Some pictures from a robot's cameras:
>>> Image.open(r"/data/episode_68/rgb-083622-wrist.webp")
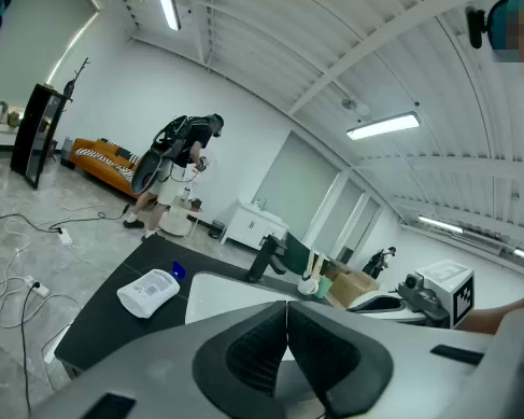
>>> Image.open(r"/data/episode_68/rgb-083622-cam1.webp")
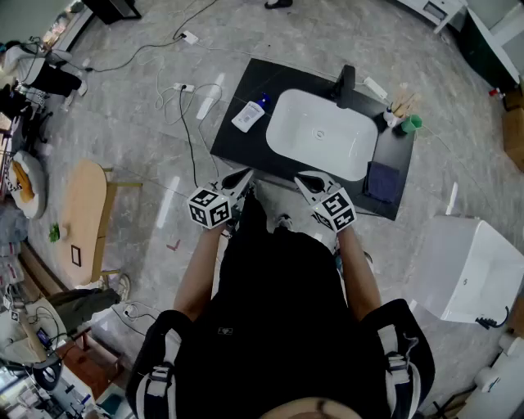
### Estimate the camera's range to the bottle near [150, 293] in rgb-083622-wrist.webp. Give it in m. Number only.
0.25

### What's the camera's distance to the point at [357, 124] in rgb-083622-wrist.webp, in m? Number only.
2.33

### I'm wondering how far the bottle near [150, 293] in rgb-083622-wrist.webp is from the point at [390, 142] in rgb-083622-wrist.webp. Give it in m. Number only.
3.34

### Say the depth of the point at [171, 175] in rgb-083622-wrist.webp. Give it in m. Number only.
1.58

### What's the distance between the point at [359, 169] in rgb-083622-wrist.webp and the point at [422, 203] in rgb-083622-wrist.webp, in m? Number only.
1.85

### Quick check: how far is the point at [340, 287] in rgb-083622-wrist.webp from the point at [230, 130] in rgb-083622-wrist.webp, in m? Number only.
3.78

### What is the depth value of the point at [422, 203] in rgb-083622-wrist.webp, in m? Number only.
2.91

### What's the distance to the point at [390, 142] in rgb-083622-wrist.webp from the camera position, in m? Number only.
2.20

